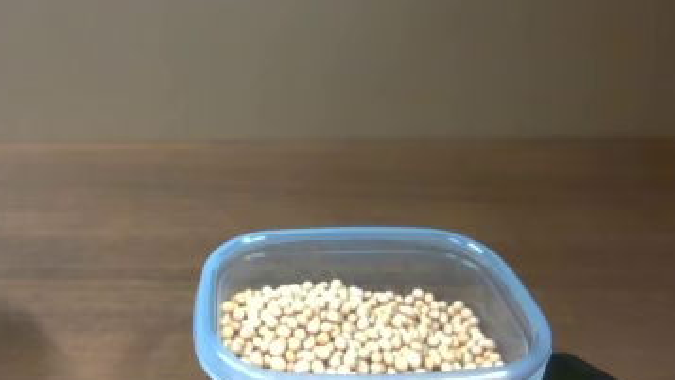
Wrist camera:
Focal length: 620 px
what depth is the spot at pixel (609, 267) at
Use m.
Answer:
approximately 0.481 meters
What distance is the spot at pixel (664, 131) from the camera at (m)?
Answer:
approximately 0.722 meters
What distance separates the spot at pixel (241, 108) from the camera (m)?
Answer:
approximately 0.618 meters
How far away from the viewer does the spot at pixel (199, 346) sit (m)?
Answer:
approximately 0.266 meters
